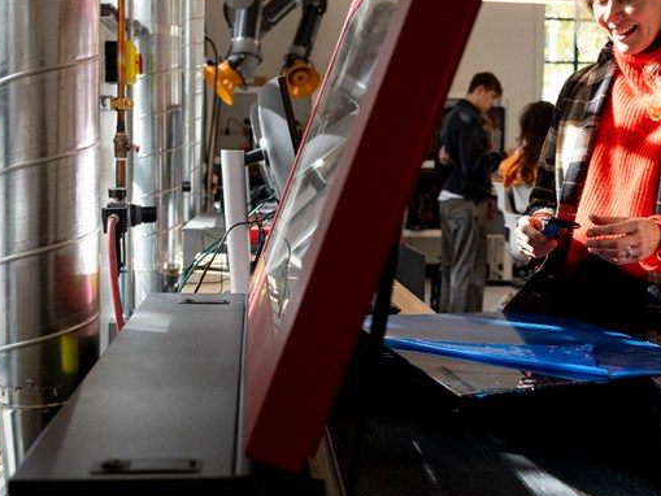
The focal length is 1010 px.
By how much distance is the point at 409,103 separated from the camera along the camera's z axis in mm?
474

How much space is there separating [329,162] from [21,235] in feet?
2.88

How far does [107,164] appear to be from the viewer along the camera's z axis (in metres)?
3.34

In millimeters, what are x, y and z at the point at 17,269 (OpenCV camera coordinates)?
(-436, 29, 1444)

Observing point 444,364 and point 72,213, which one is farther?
point 72,213

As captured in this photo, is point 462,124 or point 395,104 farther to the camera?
point 462,124

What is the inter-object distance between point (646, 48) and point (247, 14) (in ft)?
14.7

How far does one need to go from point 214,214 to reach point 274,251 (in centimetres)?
443

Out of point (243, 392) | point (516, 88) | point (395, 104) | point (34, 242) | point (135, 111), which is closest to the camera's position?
point (395, 104)

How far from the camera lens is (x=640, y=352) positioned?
88 cm

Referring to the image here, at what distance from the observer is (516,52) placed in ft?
37.8

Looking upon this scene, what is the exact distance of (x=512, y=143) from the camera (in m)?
11.8

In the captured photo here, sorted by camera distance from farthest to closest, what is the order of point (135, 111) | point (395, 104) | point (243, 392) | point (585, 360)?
point (135, 111) → point (585, 360) → point (243, 392) → point (395, 104)

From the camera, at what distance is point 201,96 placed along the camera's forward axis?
5.76 m

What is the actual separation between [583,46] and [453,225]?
6.36m

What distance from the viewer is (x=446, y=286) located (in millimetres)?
6459

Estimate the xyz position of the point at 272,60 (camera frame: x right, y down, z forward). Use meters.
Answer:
(-0.65, -2.09, 11.25)

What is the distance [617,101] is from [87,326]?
83 centimetres

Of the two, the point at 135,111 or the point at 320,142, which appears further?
the point at 135,111

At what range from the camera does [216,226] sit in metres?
4.22

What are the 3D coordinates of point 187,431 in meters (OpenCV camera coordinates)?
(-0.08, 0.11, 0.59)

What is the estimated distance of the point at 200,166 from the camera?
5.96 m

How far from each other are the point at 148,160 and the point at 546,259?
2471 mm
